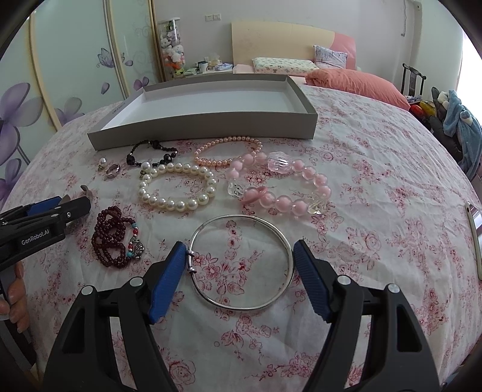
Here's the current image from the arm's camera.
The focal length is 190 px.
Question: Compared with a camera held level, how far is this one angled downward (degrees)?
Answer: 50

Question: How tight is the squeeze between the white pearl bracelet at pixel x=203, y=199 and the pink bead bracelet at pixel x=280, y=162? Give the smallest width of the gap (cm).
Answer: 1

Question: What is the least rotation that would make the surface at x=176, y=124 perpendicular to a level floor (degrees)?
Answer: 3

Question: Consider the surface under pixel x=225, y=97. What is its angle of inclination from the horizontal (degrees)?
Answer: 1

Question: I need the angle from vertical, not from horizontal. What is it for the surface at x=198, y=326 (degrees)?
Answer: 90

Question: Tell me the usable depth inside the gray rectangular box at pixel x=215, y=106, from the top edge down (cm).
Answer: 3

